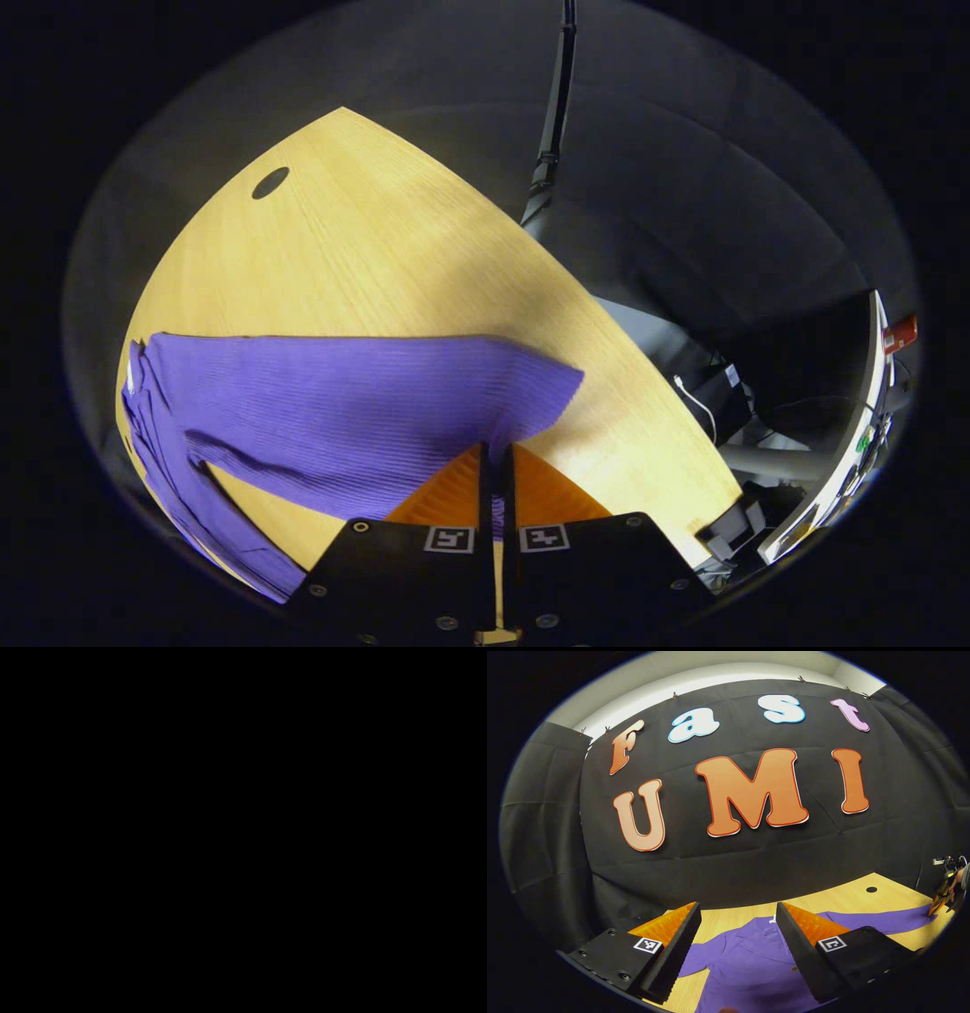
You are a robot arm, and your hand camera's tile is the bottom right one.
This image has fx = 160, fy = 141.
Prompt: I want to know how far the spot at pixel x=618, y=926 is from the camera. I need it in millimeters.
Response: Somewhere near 664 millimeters.

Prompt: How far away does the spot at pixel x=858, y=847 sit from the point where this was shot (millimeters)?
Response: Around 581 millimeters.

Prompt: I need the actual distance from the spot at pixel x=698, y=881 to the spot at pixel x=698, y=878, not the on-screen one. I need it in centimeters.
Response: They're about 1.3 centimeters apart.

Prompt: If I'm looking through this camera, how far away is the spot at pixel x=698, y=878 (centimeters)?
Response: Looks like 70.3 centimeters.

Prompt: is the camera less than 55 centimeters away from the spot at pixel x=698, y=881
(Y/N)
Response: N

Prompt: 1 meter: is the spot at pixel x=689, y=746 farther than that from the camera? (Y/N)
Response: N

